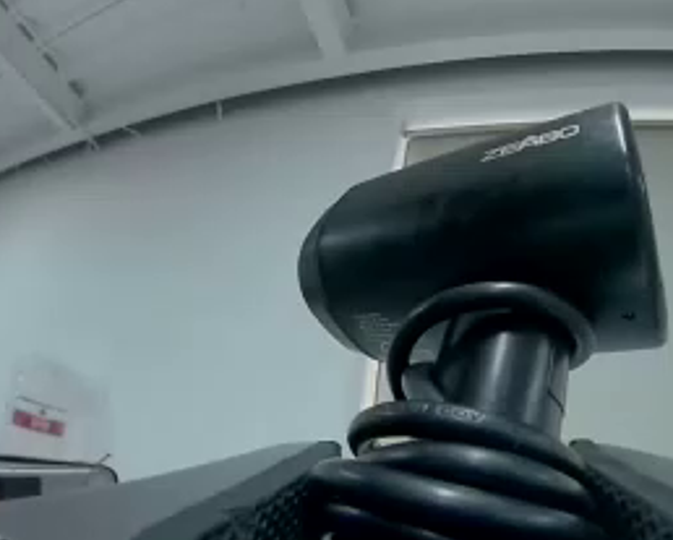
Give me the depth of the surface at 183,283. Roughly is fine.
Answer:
164 centimetres.
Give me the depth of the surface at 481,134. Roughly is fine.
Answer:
162 centimetres.
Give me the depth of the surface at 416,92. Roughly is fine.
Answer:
166 centimetres.
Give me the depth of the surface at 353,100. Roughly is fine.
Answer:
178 centimetres.
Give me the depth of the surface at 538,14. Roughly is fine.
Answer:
137 centimetres.
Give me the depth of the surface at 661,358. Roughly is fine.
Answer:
96 centimetres.
